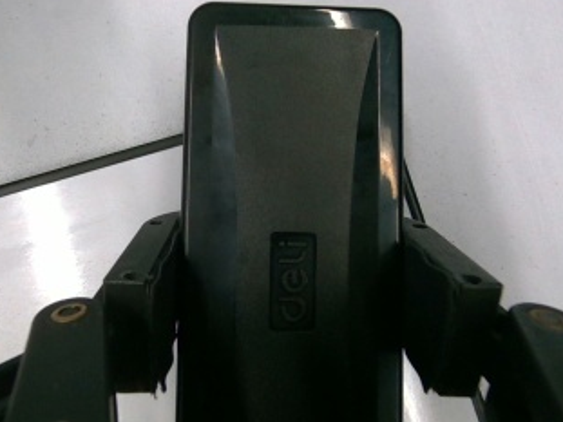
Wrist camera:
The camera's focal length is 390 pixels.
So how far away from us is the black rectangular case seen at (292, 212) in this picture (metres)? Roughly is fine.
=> About 0.08 metres.
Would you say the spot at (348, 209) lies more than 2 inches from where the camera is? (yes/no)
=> Yes.
